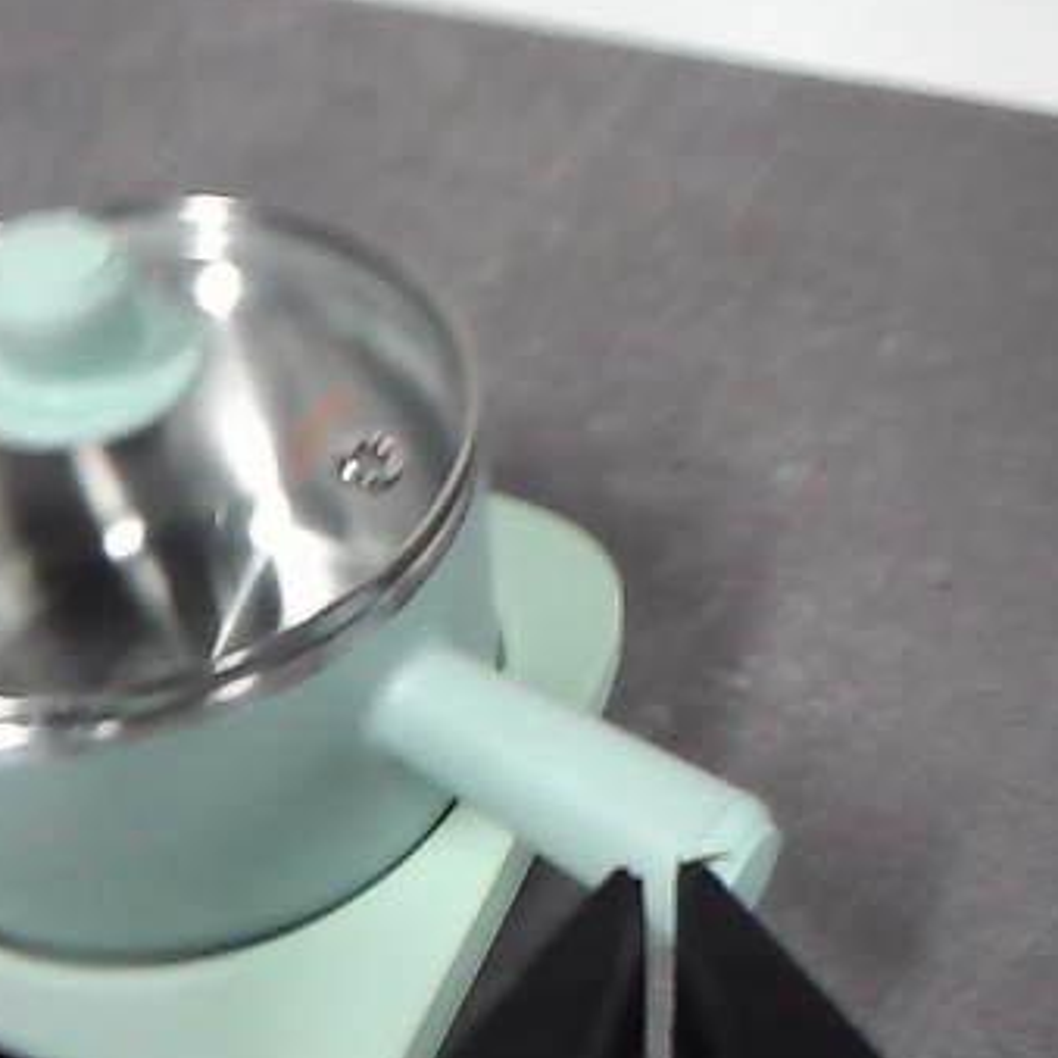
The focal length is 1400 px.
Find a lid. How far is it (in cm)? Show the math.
Location: (88, 479)
Edges: (16, 223), (158, 715)
Apparent size = sqrt((158 - 16)**2 + (715 - 223)**2) = 512 px
True size ~ 10.1 cm
Depth = focal length * true size / apparent size = 1400 * 10.1 / 512 = 27.6 cm
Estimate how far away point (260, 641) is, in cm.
25.7
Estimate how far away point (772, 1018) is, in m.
0.093
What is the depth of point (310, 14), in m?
0.737
